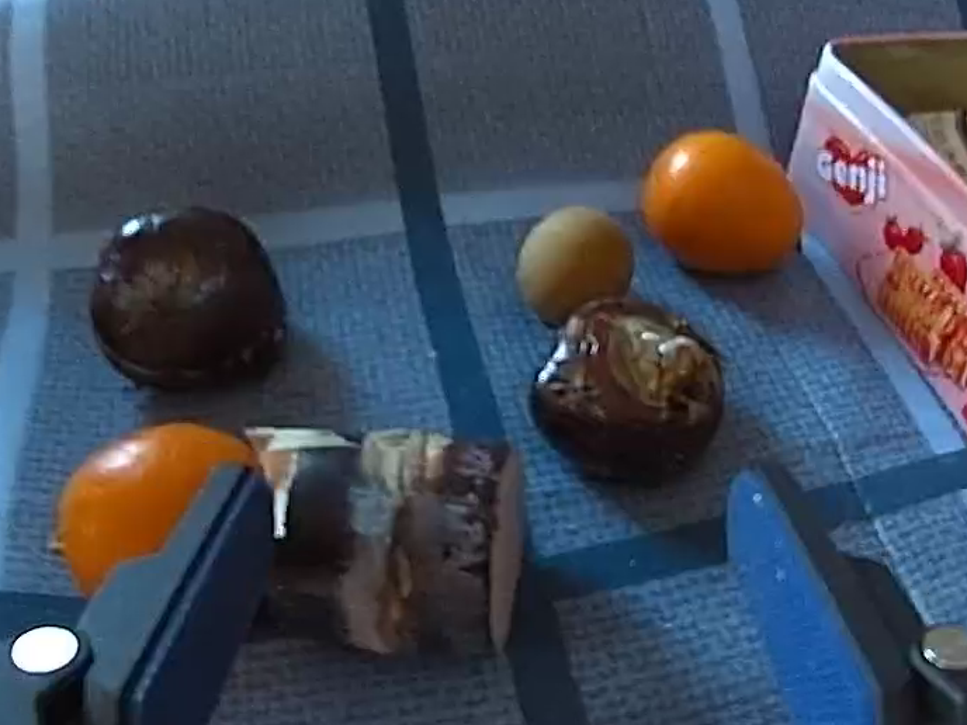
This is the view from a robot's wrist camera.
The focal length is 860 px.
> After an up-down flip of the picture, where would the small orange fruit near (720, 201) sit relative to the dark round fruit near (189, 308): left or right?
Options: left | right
right
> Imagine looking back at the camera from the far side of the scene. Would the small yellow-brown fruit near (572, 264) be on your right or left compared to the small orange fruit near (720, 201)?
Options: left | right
right
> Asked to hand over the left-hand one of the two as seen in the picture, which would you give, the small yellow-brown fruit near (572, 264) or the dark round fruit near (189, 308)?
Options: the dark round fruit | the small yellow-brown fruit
the dark round fruit
